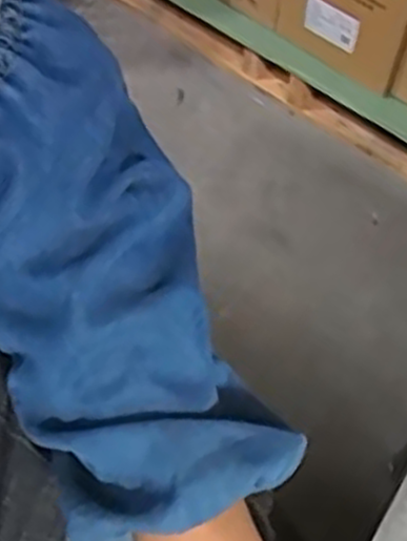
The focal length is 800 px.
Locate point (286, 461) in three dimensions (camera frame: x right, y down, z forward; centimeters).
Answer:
(3.4, 7.7, 33.2)

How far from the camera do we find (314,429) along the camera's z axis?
1.16 meters

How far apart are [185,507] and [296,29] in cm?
104.4

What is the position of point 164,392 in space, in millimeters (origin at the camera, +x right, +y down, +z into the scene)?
(-15, 49, 335)

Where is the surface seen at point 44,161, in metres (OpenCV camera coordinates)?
(-0.058, -0.040, 0.292)

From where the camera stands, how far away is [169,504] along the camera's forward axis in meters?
0.31

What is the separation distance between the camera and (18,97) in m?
0.28

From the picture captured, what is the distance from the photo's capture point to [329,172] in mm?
1305

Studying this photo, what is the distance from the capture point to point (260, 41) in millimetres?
1284

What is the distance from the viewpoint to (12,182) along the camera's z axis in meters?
0.29

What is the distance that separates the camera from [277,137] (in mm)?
1328

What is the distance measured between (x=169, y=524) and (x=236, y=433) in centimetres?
4.4

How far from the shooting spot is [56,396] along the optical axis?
34.4 cm

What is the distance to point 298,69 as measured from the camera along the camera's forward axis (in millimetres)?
1259

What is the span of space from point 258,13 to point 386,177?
34.1 centimetres
